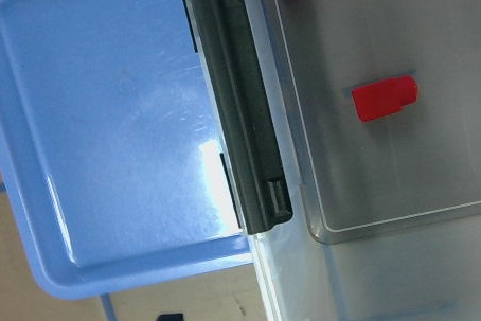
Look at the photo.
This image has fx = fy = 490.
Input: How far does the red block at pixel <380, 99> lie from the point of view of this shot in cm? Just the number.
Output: 44.4
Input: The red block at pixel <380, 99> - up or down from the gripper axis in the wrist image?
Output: up
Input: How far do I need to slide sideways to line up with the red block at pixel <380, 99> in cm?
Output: 6.0 to the right
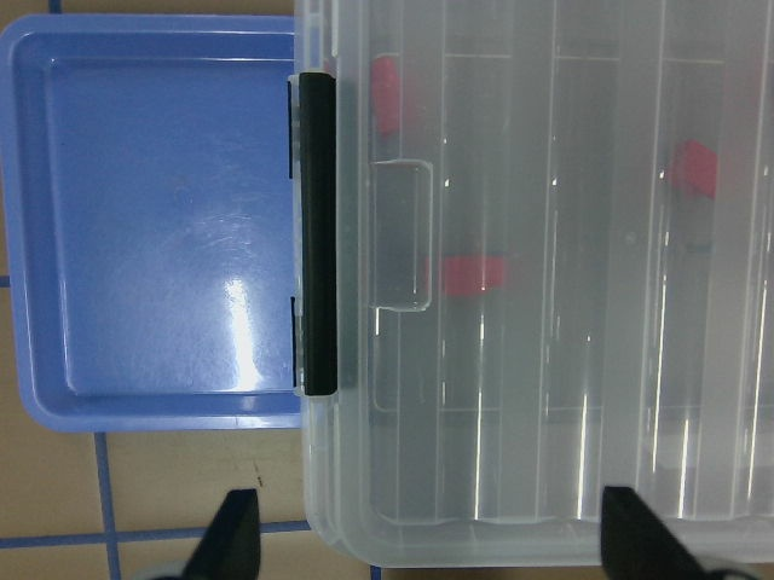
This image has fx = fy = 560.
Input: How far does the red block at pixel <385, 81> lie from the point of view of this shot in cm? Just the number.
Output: 31.3
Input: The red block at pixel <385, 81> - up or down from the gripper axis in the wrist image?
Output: up
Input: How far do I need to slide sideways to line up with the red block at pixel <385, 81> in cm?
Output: 1.5 to the left
